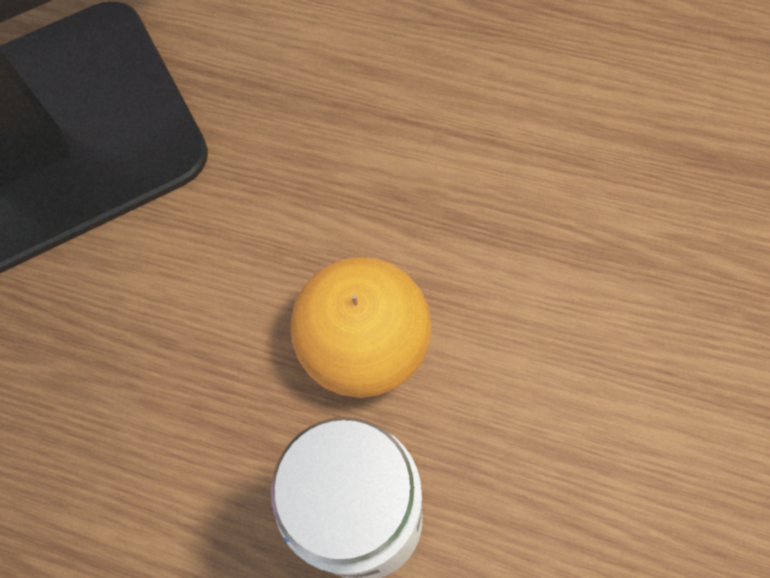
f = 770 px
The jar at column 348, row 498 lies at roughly 11.9 inches from the camera.
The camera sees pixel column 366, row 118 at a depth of 20.5 inches.
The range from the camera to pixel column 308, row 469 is 12.1 inches.
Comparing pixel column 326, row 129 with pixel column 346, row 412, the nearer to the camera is pixel column 346, row 412.
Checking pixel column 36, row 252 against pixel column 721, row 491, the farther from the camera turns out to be pixel column 36, row 252.
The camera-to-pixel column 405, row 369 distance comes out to 15.9 inches.
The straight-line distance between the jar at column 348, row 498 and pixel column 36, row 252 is 11.7 inches.
